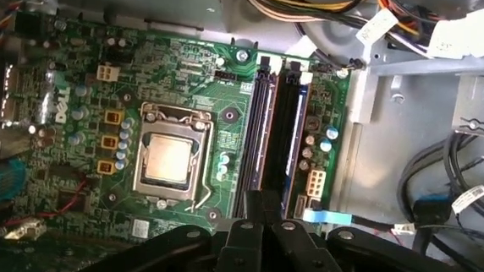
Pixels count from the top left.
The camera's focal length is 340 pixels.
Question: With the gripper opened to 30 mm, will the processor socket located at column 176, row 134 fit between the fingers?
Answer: No

